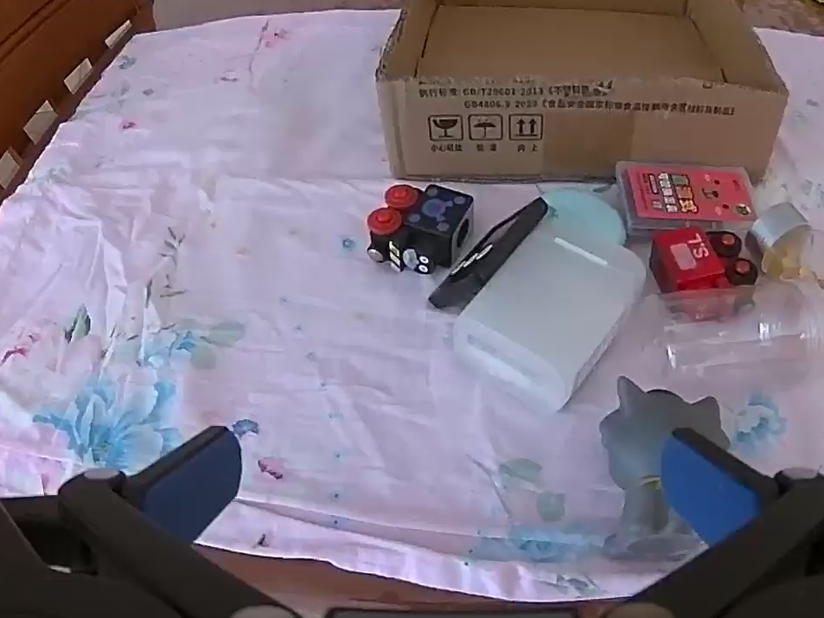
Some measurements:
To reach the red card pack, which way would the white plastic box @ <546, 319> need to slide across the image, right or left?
right
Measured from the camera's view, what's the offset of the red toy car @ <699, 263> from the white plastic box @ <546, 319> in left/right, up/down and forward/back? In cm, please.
9 cm to the right, 3 cm up and 3 cm forward
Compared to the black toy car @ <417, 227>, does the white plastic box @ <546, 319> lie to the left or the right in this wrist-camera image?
right
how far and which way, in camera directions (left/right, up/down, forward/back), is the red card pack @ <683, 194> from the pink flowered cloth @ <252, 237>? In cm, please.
26 cm to the right, 2 cm up and 2 cm back
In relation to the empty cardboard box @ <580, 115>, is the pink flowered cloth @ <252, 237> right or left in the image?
left
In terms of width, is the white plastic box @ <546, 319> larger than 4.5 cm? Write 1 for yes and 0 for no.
1
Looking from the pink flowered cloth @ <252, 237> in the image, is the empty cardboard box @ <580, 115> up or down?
up
